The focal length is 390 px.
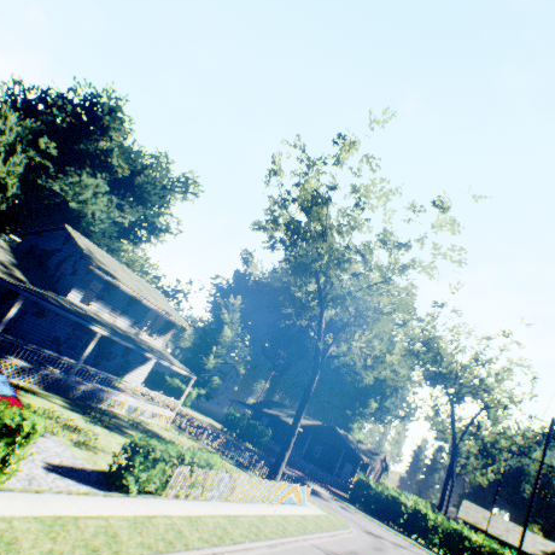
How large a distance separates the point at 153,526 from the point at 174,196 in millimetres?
47190

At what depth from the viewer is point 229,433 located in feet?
161

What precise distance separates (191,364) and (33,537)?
54985 millimetres

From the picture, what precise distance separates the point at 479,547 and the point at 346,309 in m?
25.1

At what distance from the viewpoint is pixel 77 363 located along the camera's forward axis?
24540 mm

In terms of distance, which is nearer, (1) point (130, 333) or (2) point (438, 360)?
(1) point (130, 333)

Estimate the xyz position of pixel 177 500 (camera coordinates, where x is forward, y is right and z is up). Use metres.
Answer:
(14.63, -3.73, -8.52)

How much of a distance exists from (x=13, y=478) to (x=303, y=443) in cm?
4979

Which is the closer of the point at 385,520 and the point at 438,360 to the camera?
the point at 385,520

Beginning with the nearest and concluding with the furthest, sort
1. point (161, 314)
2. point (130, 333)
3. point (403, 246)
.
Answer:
1. point (403, 246)
2. point (130, 333)
3. point (161, 314)

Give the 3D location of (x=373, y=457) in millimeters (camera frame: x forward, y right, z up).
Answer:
(51140, 13463, -25182)

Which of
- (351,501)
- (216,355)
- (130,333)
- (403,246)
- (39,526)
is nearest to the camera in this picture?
(39,526)

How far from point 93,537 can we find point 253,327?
68.9 metres

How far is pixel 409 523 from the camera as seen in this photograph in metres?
35.2

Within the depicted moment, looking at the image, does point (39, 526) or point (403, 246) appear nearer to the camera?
point (39, 526)

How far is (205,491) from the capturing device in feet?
53.4

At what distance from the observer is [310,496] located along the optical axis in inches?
1208

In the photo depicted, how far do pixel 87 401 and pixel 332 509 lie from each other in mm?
19853

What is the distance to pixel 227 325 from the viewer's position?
205 feet

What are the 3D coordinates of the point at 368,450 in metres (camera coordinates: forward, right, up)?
(53.54, 13.36, -25.25)

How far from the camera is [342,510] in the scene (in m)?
30.8

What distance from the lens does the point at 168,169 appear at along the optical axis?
58185 mm

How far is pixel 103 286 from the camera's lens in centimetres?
3032
